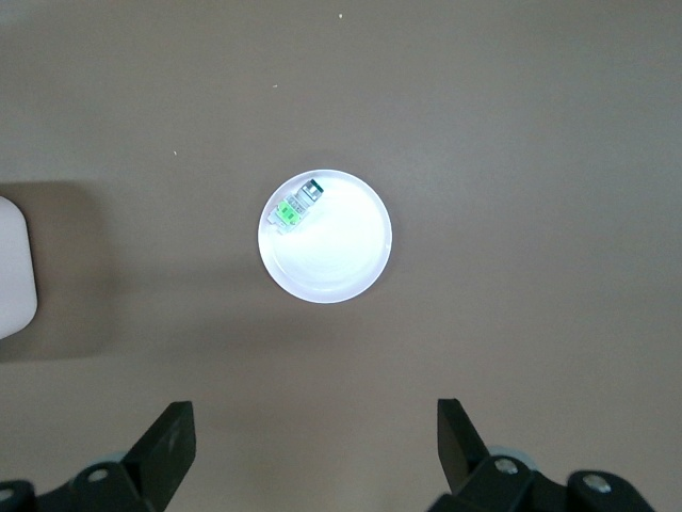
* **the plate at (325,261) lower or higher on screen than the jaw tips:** higher
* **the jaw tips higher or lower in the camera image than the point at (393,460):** higher
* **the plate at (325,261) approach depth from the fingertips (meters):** 0.426
